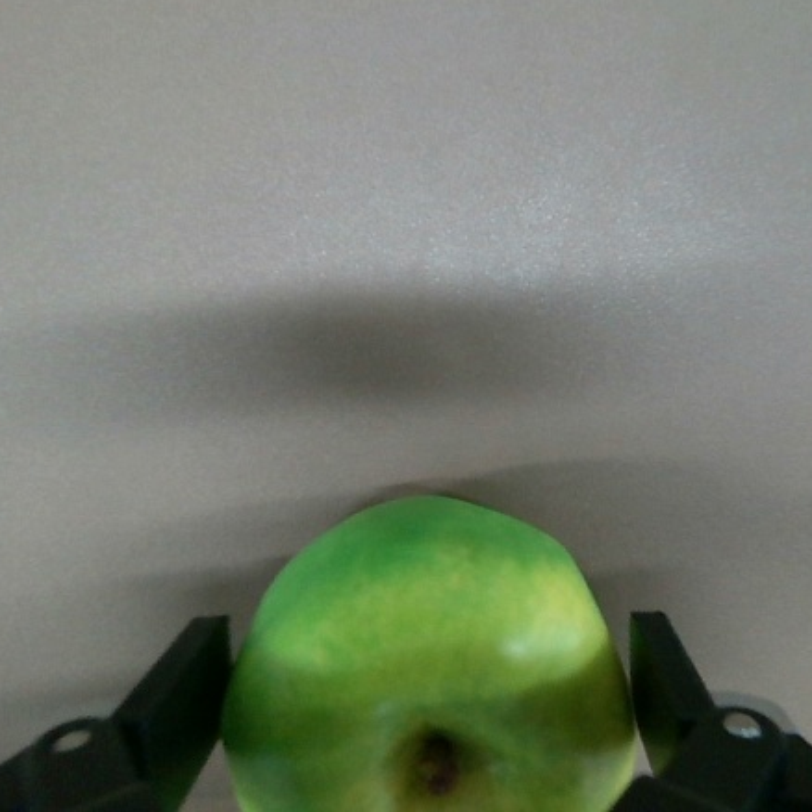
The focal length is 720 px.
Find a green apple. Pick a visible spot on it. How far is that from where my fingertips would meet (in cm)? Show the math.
Where the fingertips would meet: at (431, 631), depth ≈ 16.4 cm
Green apple: at (427, 664), depth ≈ 12.4 cm
Ahead = object depth - fingertip depth = 12.4 - 16.4 = -4.0 cm
Right of the fingertips ≈ 0.2 cm
Down from the fingertips ≈ -0.9 cm
Distance = √(ahead² + right² + down²) = √((-4.0)² + 0.2² + (-0.9)²) = 4.1 cm
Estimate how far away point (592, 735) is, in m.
0.13
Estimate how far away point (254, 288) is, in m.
0.18
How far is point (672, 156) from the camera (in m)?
0.18
